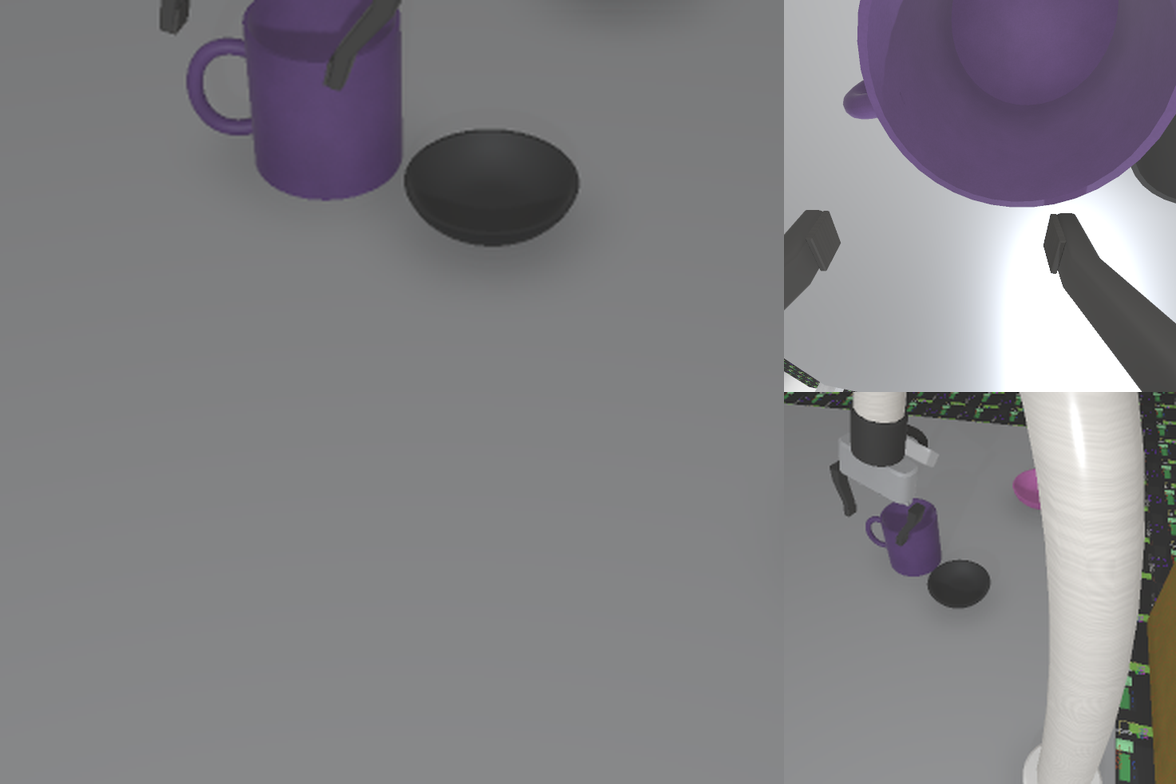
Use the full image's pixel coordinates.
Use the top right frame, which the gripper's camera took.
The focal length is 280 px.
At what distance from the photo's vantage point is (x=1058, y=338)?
14.65 inches

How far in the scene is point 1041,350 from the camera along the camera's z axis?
0.407 meters

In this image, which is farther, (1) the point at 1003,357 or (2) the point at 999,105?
(1) the point at 1003,357

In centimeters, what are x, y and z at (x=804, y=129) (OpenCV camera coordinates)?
(-14.7, -5.5, 23.1)

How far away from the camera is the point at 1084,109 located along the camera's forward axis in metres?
0.138

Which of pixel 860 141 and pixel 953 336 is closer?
pixel 860 141

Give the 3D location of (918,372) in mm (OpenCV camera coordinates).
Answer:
(-130, 373, 595)

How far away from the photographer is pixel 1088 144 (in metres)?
0.114

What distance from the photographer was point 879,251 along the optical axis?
0.326 meters

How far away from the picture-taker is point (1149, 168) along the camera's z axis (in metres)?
0.174

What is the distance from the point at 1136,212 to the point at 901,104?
193mm

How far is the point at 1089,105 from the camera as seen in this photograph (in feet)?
0.445

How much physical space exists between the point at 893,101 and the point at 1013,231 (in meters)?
0.182

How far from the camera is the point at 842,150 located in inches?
9.33

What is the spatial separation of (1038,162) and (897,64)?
69 millimetres

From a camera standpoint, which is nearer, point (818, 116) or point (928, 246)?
point (818, 116)

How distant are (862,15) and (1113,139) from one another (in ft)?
0.289
